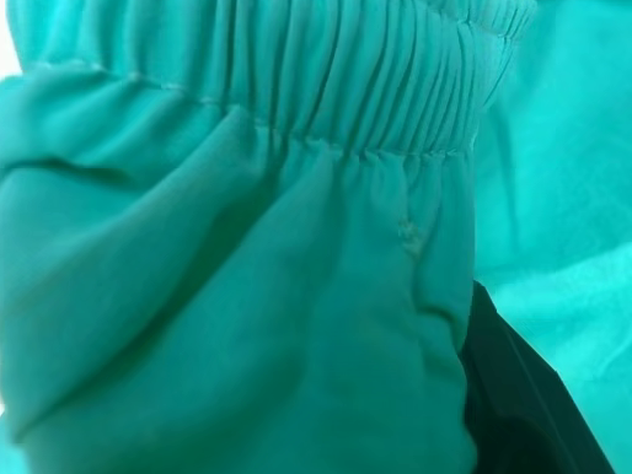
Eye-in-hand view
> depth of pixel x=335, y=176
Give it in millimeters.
65 millimeters.
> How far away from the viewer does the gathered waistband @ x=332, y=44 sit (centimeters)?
6.2 centimeters.
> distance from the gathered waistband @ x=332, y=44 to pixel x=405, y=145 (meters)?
0.017 meters.
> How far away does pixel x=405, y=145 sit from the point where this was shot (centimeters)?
7.0 centimeters.
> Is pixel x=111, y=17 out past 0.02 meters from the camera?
Yes.
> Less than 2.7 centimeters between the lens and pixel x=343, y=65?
No.
